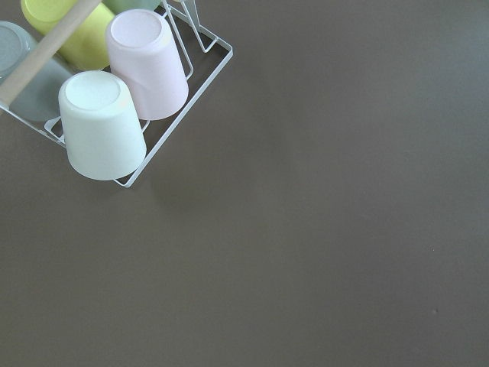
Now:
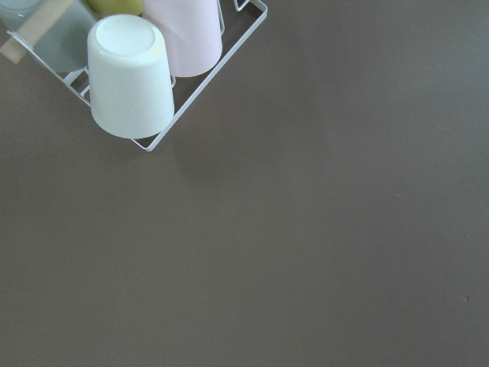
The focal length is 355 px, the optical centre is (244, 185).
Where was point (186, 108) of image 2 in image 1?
[160, 146]
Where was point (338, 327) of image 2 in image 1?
[314, 346]
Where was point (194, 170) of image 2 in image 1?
[170, 203]
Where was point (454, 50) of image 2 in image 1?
[410, 75]
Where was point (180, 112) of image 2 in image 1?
[154, 150]
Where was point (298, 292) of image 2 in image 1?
[274, 314]
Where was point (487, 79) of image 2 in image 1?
[441, 101]
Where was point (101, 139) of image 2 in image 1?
[81, 179]
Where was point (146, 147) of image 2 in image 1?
[124, 184]
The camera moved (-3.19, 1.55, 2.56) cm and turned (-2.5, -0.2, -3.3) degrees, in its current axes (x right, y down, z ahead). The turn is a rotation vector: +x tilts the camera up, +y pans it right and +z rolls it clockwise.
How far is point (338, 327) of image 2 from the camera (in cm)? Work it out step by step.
In image 1: (314, 346)
Lens distortion: small
With the camera's turn undone = (314, 346) rotated by (2.5, 0.2, 3.3) degrees = (305, 331)
Parallax in x = 305 − 338 = -33 px
Pixels from centre = 305 − 244 = 61 px
Depth = (focal length × move right − pixels from centre × move ahead) / parallax = (355 × (-3.19) − 61 × 2.56) / (-33) = (-1132.45 − 156.16) / (-33) = -1288.61 / (-33) = 39.0 cm
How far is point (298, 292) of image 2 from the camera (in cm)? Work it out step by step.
In image 1: (274, 314)
Lens distortion: small
With the camera's turn undone = (274, 314) rotated by (2.5, 0.2, 3.3) degrees = (268, 298)
Parallax in x = 268 − 298 = -30 px
Pixels from centre = 268 − 244 = 24 px
Depth = (focal length × move right − pixels from centre × move ahead) / parallax = (355 × (-3.19) − 24 × 2.56) / (-30) = (-1132.45 − 61.44) / (-30) = -1193.89 / (-30) = 39.8 cm
